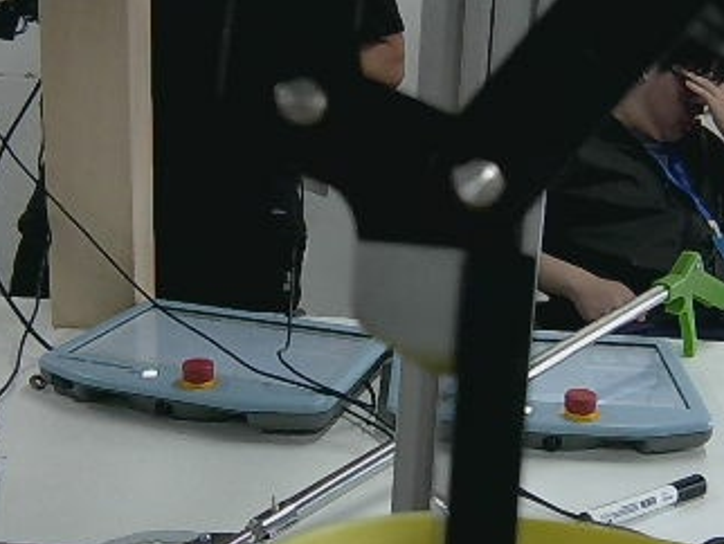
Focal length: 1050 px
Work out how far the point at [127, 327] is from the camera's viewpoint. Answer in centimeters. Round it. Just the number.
112
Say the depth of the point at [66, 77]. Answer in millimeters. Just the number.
1128
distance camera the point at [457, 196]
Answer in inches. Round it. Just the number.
5
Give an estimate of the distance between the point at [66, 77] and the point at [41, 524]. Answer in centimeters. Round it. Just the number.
52
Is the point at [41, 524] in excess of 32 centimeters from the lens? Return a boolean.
true
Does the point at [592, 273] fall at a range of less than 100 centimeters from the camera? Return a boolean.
false
